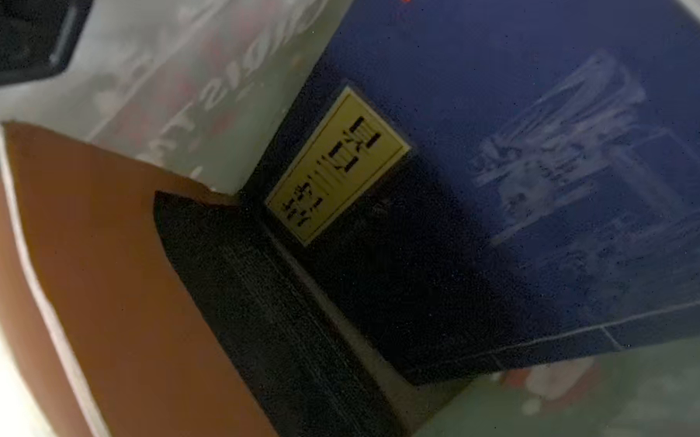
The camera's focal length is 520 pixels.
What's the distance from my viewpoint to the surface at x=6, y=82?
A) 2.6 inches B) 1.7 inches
A
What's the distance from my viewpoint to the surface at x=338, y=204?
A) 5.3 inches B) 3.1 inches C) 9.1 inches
C
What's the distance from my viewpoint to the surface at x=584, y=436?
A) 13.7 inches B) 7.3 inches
B
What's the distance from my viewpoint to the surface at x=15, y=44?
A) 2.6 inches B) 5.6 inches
A
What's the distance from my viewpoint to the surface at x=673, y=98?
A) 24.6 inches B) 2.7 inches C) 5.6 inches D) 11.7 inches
C
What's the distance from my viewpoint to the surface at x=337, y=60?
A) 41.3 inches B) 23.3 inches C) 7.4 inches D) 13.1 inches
C
